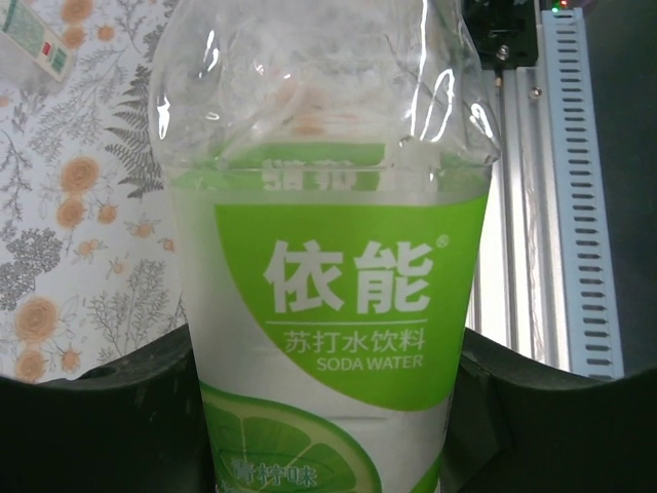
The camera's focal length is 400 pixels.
pixel (58, 234) distance from lens: 39.1 centimetres
pixel (134, 313) camera depth: 36.4 centimetres
pixel (87, 135) to pixel (58, 234) straight line: 11.0 centimetres
pixel (239, 225) depth (from camera): 6.0 centimetres
pixel (503, 357)–pixel (134, 313) distance: 35.3 centimetres
